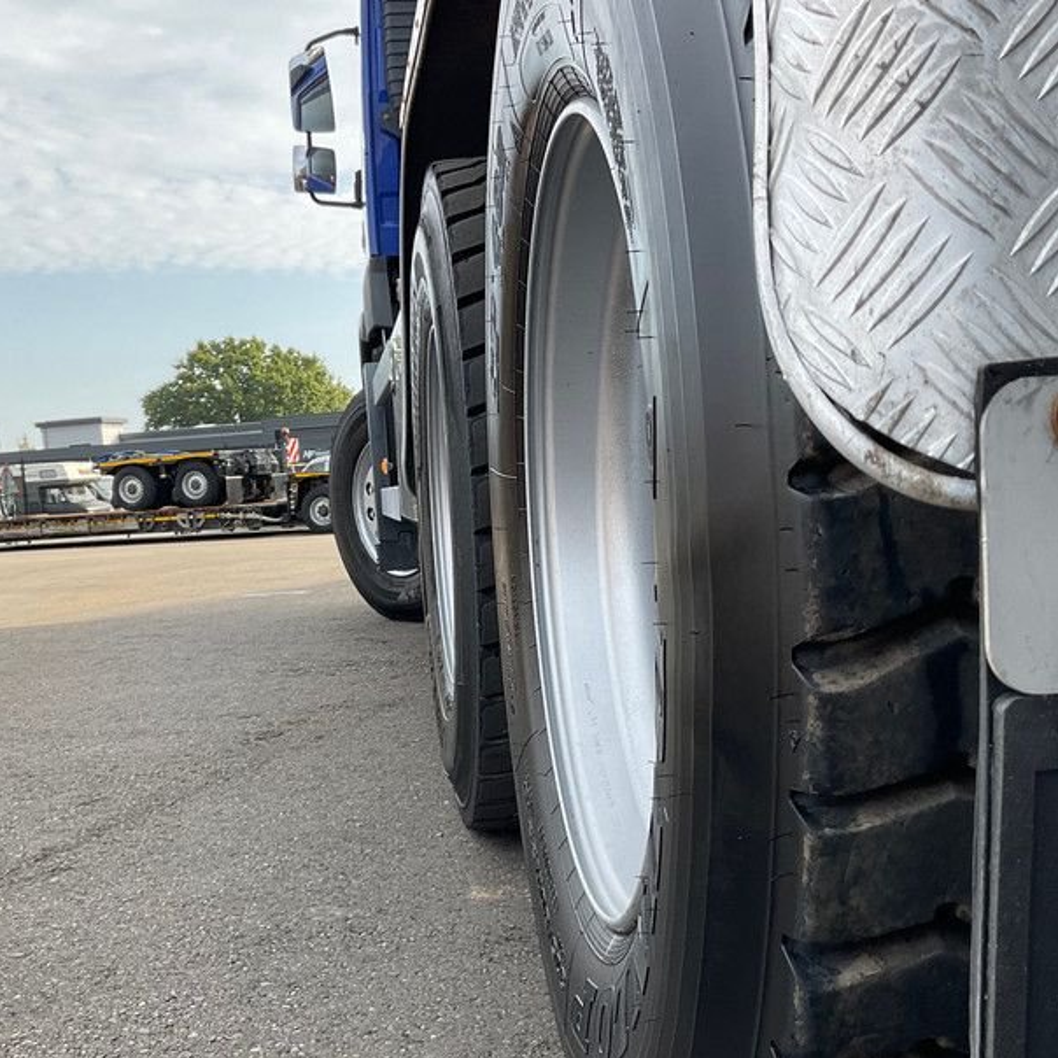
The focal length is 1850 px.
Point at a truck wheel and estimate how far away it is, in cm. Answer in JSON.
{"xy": [458, 494], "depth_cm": 281.6}
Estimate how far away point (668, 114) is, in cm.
243.9
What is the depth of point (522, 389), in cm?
264.7
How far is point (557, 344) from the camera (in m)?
2.633
